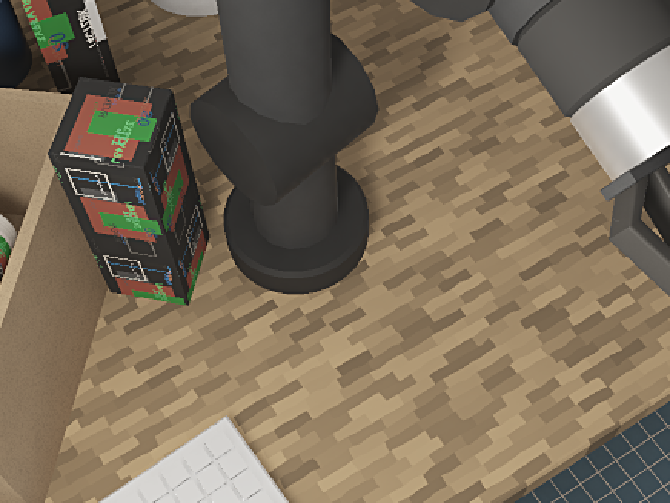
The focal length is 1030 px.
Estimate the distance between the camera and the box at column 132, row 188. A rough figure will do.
69 centimetres.

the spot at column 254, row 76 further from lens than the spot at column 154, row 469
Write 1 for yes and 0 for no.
0

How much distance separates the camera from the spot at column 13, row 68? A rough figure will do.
95 centimetres.

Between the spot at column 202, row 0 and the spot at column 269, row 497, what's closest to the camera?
The spot at column 269, row 497.

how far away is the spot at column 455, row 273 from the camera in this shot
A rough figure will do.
85 centimetres.

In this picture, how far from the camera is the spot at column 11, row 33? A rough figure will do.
92 centimetres.

